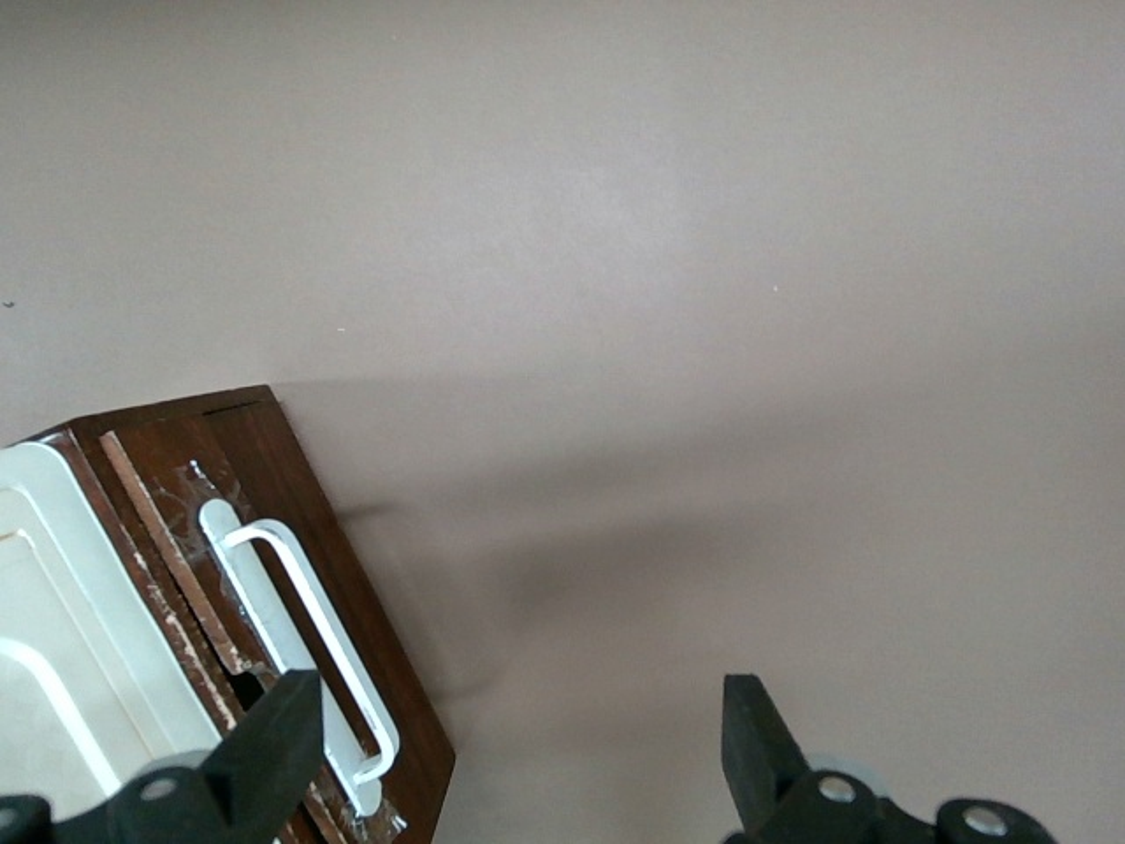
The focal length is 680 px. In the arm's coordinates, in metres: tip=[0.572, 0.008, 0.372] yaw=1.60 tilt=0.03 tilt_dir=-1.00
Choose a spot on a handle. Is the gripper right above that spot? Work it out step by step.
Handle: pixel (296, 646)
Where the gripper would land: (563, 409)
Offset right in the picture: about -0.151 m
Offset up in the picture: about -0.112 m
Picture right, in the arm's axes = (cos(yaw), sin(yaw)) = (cos(1.60), sin(1.60)) = (-0.029, 1.000)
Picture up, in the arm's axes = (-sin(yaw), cos(yaw)) = (-1.000, -0.029)
Move = offset right * picture right + offset up * picture up = -0.151 * (-0.029, 1.000) + (-0.112) * (-1.000, -0.029) = (0.116, -0.148) m
Goal = tip + move = (0.572, 0.008) + (0.116, -0.148) = (0.688, -0.140) m
Length of the move = sqrt(0.116^2 + (-0.148)^2) = 0.188 m
Lined up (within 0.02 m)? 0.188 >= 0.02, so no
